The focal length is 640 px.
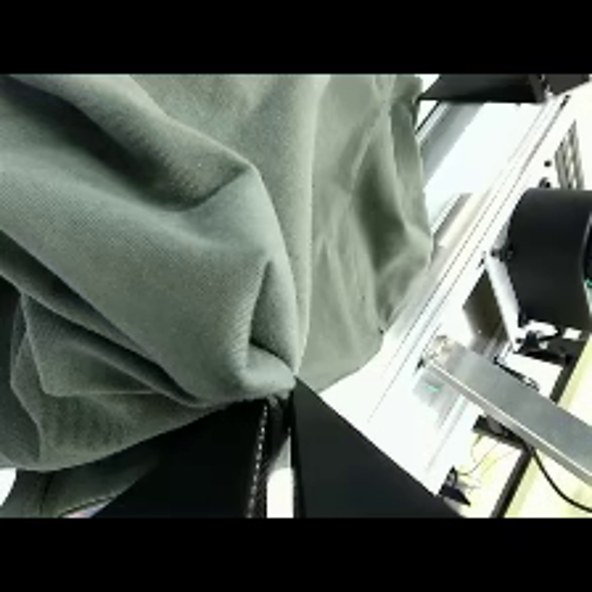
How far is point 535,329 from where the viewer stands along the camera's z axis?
688 millimetres

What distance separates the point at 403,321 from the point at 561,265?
16.4 cm

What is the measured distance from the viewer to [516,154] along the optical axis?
622 mm

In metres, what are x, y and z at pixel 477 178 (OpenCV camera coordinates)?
(0.181, -0.115, 0.572)

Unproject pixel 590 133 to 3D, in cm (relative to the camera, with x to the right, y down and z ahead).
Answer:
(36.4, -20.0, 73.4)

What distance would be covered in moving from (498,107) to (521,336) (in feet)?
0.79

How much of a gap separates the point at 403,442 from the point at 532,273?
0.666ft

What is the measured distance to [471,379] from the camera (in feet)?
1.64

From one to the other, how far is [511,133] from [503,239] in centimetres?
10.2

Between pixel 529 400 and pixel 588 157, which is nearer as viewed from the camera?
pixel 529 400

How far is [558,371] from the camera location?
2.720 feet

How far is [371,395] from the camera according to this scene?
514 millimetres

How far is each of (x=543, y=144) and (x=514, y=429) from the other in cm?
32.0

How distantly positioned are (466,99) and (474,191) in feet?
0.29

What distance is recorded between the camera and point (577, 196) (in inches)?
22.64

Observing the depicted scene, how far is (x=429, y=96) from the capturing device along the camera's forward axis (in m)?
0.50

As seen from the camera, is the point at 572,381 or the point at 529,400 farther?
the point at 572,381

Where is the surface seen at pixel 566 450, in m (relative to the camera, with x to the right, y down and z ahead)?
(0.197, 0.098, 0.429)

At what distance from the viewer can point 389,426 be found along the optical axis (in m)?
0.54

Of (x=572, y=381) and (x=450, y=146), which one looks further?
(x=572, y=381)

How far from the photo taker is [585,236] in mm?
550
